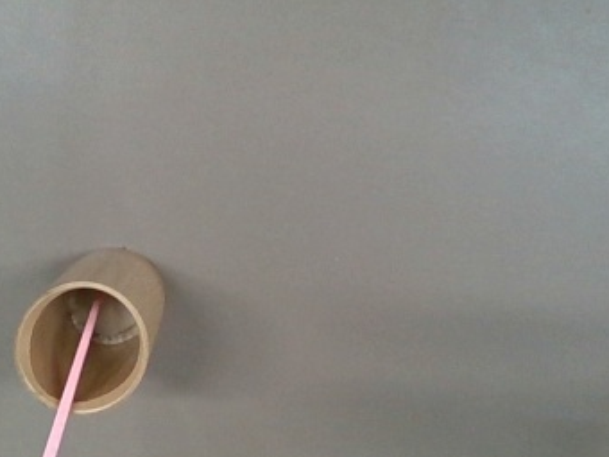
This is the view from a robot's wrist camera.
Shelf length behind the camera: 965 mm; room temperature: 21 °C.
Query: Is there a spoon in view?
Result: No, there isn't.
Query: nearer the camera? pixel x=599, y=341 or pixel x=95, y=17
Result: Pixel x=95, y=17
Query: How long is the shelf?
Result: The shelf is 965 mm long.
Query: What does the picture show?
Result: A round, wood-coloured cup with a thin pink stick in it stands on a plain grey surface.
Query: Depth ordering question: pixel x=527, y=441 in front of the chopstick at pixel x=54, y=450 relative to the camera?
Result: No
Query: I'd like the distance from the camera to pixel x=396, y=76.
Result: 52.4 cm
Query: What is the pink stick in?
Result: The wood-coloured cup
